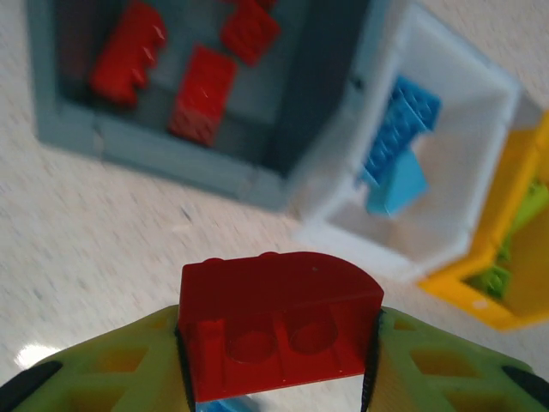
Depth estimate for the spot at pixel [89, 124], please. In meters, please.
roughly 0.179 m

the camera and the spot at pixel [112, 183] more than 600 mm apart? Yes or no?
no

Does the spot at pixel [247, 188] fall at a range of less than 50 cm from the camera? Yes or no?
yes

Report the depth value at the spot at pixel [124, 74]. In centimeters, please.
roughly 20.8 cm

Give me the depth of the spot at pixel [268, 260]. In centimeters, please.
roughly 9.5 cm

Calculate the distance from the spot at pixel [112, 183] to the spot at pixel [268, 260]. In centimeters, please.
roughly 18.9 cm

